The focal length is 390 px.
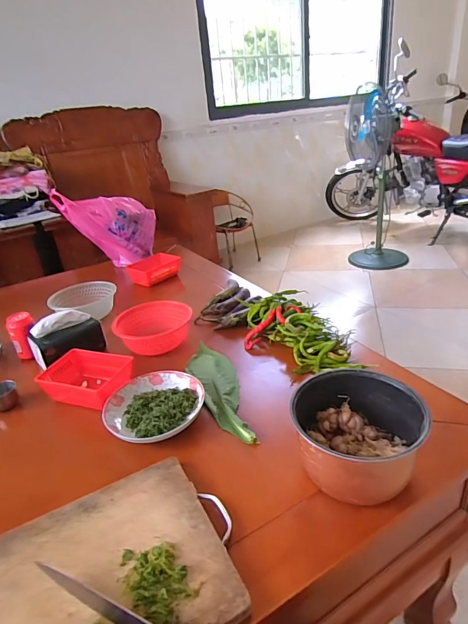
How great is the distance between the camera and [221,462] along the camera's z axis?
596 mm

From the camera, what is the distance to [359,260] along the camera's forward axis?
8.499ft

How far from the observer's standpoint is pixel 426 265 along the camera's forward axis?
8.247 feet

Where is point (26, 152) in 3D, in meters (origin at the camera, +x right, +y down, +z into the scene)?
(-1.101, -0.847, 2.077)

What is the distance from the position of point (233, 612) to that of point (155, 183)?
2631mm

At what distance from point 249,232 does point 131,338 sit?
2063mm

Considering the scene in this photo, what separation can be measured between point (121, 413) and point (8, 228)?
61.92 inches

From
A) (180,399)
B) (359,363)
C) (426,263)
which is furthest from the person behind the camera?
(426,263)

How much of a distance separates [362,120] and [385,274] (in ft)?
3.059

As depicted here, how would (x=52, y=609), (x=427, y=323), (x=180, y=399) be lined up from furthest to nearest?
1. (x=427, y=323)
2. (x=180, y=399)
3. (x=52, y=609)

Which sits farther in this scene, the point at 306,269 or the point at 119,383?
the point at 306,269

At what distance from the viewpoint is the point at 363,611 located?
0.584 m

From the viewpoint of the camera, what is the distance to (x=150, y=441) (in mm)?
626

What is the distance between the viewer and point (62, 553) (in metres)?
0.462

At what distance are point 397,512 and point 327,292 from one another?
216.2 cm

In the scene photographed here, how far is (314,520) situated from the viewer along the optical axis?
0.500 m

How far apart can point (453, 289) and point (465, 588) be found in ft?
5.750

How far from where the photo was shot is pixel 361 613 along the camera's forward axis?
0.582 meters

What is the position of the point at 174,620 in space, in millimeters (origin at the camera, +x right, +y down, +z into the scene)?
(-60, 308, 391)

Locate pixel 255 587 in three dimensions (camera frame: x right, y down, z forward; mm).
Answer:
(24, 300, 426)

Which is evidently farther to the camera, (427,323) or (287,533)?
(427,323)

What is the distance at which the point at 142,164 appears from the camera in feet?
8.587

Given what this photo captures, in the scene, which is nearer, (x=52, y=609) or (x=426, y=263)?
(x=52, y=609)
